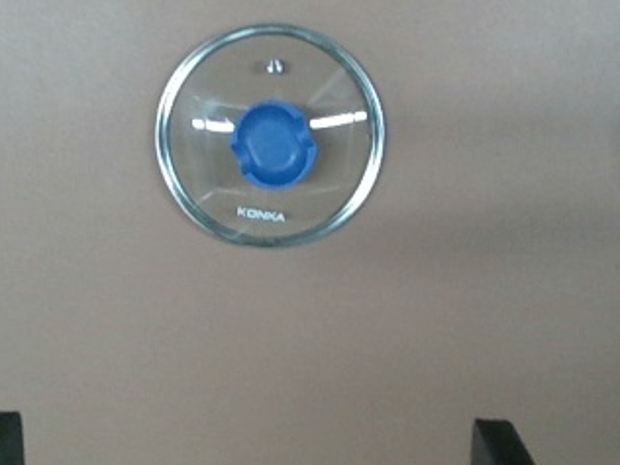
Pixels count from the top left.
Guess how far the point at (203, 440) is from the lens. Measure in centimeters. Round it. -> 63 centimeters
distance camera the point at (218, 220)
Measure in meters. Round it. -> 0.59 meters
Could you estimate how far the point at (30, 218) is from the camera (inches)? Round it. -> 23 inches
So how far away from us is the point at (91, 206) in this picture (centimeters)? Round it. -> 58 centimeters
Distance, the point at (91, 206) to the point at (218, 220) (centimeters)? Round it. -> 10 centimeters
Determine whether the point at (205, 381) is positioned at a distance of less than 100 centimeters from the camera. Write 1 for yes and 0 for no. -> 1
